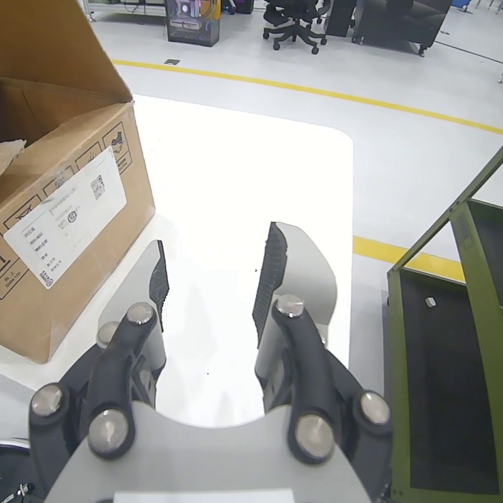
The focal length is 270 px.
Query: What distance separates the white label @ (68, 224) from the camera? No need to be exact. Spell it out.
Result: Twenty-four centimetres
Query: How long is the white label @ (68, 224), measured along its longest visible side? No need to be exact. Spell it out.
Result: Twelve centimetres
